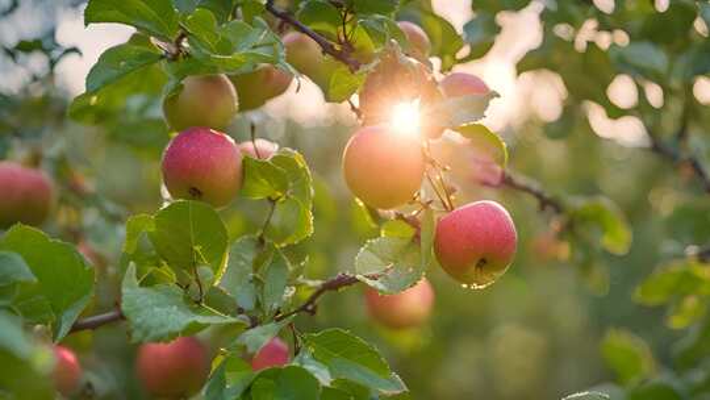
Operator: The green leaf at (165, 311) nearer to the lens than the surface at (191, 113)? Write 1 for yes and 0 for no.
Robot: 1
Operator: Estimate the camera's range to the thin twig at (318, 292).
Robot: 1082 millimetres.
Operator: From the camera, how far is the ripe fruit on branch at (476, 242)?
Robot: 990 millimetres.
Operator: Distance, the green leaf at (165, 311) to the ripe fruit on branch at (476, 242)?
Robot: 222 millimetres.
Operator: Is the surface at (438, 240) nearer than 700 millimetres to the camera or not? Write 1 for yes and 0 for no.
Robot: 0
